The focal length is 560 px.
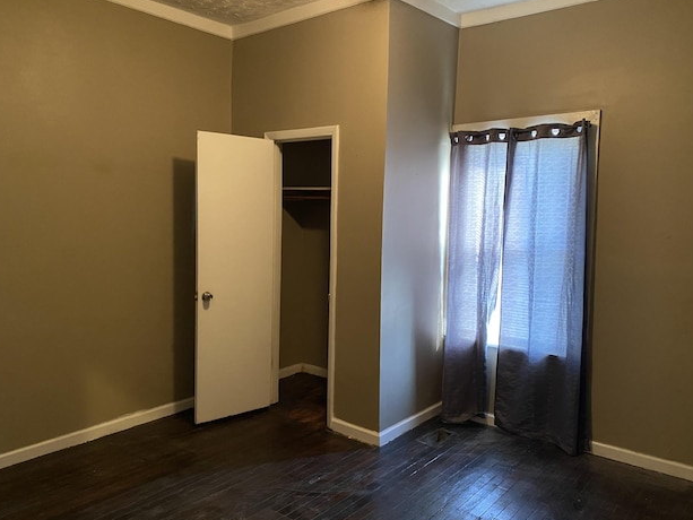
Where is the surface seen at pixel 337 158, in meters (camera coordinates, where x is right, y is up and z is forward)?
(-0.06, 0.65, 3.62)

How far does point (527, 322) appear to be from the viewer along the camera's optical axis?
362 cm

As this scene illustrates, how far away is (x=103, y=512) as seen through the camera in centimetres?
273

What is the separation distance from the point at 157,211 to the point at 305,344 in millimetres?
1848

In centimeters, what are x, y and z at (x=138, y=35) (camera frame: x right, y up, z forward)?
(-135, 145, 365)

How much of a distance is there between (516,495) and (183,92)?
330 centimetres

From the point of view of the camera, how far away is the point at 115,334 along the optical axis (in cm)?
366

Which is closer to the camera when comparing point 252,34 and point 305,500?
point 305,500

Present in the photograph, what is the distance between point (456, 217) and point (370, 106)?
0.98 meters

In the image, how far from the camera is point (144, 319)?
3.82 m

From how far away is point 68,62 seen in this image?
3315 mm

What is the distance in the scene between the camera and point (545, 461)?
336 centimetres

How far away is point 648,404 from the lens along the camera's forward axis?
10.7 ft

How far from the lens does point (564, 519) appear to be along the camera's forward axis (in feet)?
9.04

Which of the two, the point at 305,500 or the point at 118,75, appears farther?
the point at 118,75

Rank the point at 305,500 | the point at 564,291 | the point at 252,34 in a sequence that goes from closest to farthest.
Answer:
the point at 305,500 → the point at 564,291 → the point at 252,34

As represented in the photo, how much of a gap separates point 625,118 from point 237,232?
8.22 feet

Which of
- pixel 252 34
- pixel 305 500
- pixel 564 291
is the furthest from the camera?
pixel 252 34

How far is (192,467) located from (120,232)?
154 centimetres

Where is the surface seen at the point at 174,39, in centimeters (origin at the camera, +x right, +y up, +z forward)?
(-118, 151, 385)

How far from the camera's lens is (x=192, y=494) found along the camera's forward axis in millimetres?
2916

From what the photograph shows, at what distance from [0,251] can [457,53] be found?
3122mm
